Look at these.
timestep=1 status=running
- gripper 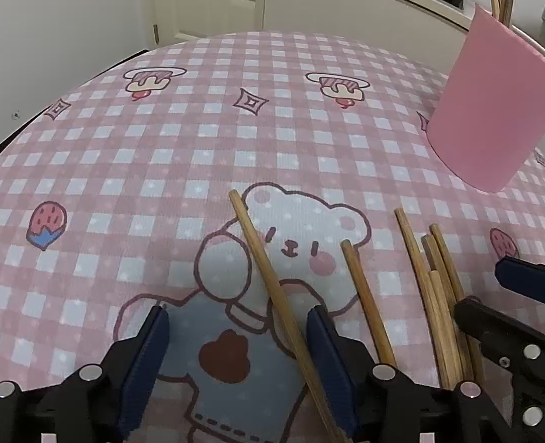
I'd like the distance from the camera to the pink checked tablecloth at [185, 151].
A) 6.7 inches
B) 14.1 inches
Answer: A)
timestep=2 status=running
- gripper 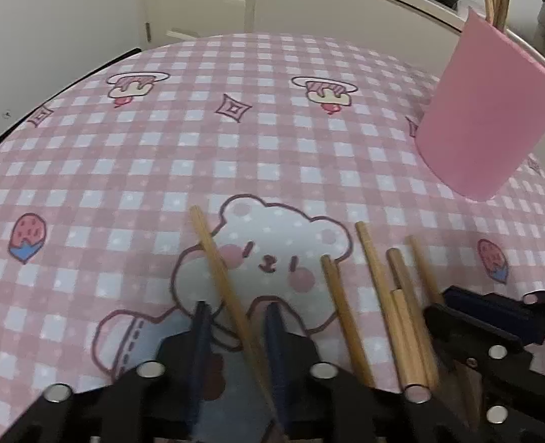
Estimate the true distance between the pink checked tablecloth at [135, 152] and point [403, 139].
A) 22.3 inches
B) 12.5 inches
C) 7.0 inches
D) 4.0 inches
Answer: C)
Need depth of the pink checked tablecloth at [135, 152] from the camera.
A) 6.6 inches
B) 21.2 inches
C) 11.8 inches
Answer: A)
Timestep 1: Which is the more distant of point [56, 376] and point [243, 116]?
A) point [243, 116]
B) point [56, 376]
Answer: A)
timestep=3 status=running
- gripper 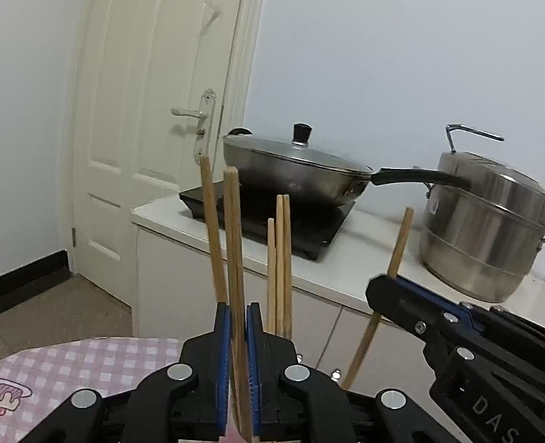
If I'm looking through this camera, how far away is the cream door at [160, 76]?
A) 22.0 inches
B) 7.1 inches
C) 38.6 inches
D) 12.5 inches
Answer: C)
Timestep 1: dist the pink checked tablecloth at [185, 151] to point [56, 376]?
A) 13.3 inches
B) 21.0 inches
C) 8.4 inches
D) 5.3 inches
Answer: D)
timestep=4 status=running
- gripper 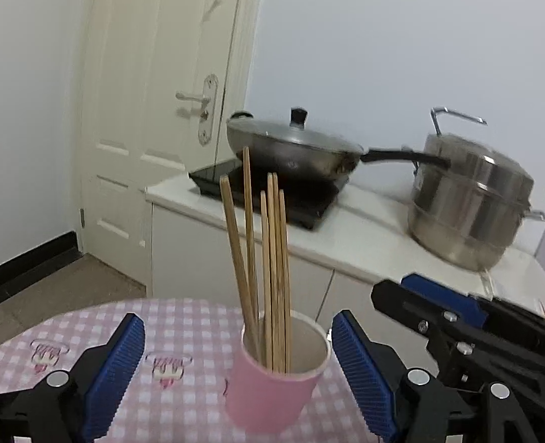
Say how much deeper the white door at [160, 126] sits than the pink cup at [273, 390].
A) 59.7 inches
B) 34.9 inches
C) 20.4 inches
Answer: B)
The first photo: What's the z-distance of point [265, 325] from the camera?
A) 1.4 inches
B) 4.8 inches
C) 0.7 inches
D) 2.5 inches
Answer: B)
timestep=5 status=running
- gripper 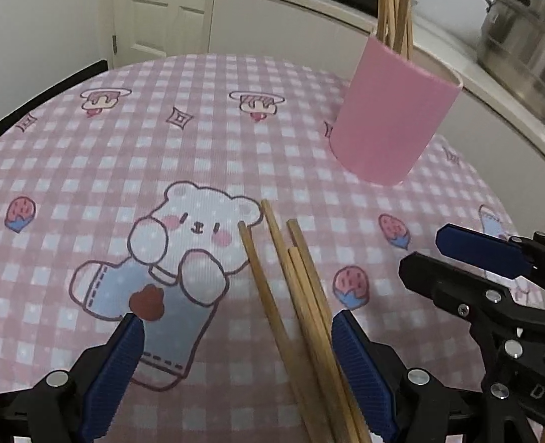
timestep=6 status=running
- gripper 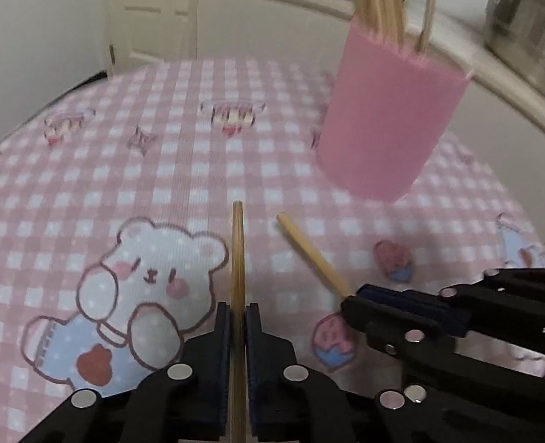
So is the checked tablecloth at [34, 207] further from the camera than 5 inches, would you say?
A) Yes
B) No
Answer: A)
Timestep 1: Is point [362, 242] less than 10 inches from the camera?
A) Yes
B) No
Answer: A)
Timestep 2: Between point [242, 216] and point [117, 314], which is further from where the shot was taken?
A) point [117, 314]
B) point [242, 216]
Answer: B)
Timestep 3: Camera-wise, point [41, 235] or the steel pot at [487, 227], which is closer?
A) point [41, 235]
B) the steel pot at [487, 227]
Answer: B)
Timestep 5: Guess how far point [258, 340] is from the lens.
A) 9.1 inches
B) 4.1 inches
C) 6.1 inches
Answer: C)
